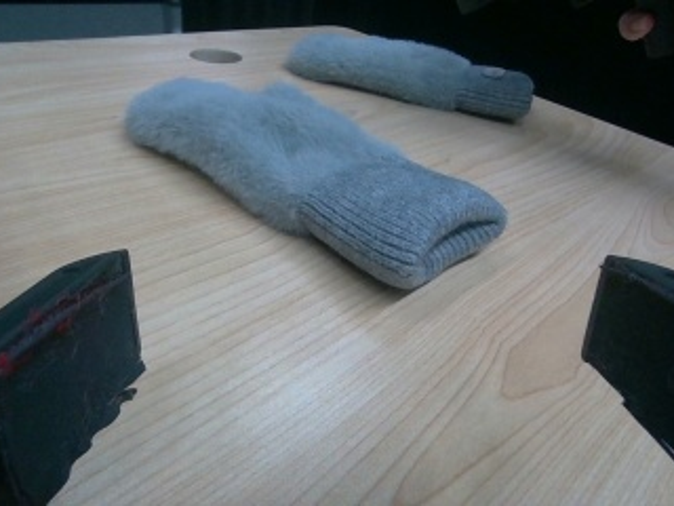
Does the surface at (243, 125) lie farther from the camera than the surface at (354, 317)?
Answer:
Yes
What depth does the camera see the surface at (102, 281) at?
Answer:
The depth is 7.3 cm.
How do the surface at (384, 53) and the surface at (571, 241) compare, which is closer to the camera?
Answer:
It's the surface at (571, 241).
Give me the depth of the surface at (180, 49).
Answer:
Looks like 44.5 cm.
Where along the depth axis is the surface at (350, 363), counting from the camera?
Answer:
The surface at (350, 363) sits about 16.4 cm away.
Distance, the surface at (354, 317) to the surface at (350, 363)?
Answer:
Somewhere around 2.4 cm.
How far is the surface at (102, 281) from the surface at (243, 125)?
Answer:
roughly 18.6 cm
